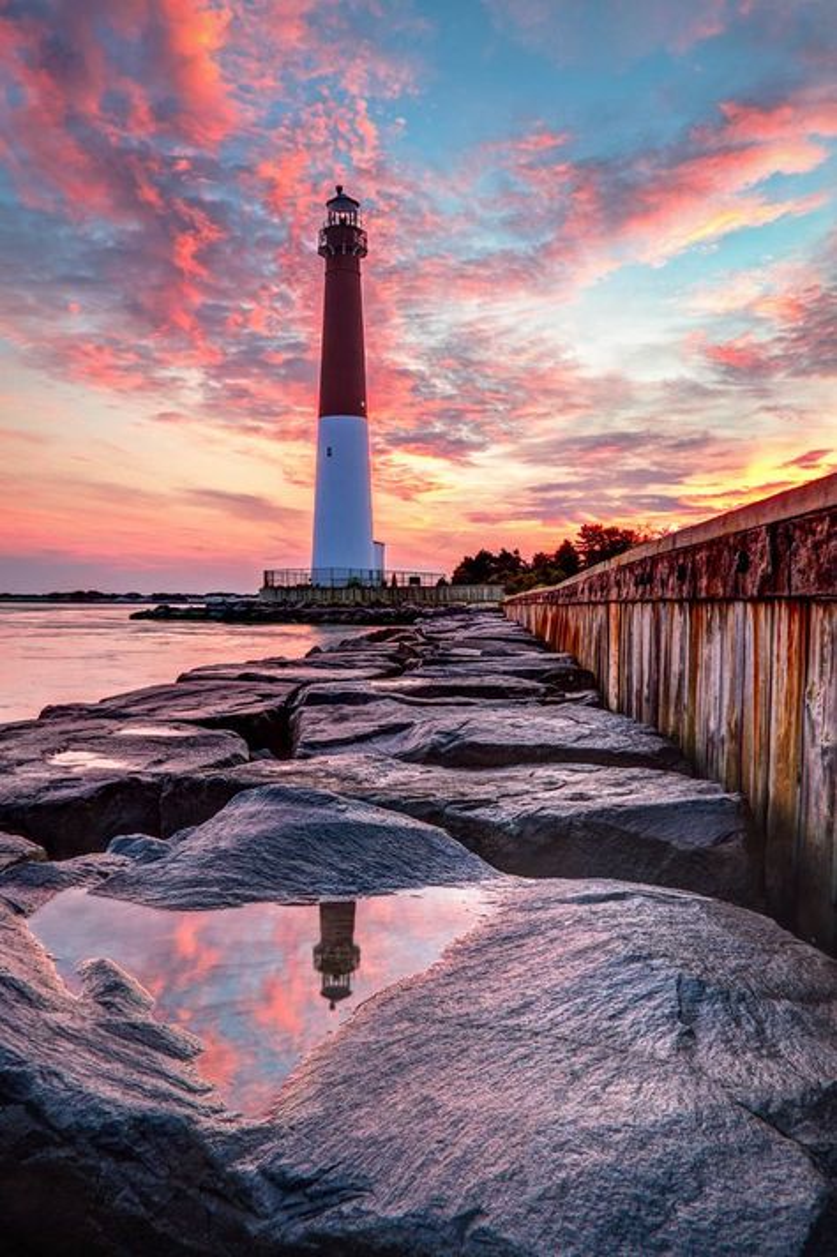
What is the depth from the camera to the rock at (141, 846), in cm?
242.6
